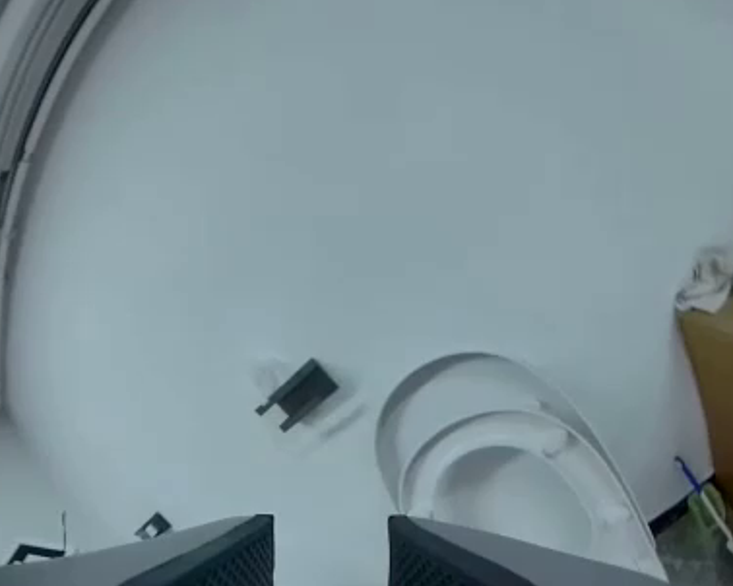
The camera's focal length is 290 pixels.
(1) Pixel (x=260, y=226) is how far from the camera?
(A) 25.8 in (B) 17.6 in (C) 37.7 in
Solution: (A)
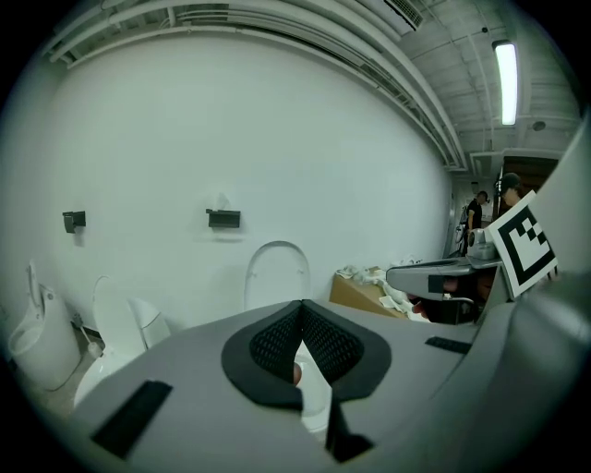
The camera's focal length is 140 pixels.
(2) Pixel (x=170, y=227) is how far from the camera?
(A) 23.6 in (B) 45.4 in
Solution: (A)
